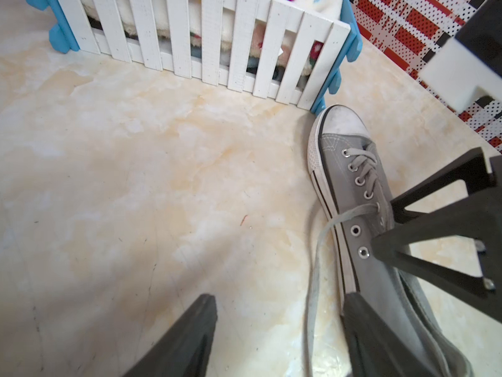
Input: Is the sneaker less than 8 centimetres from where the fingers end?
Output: nope
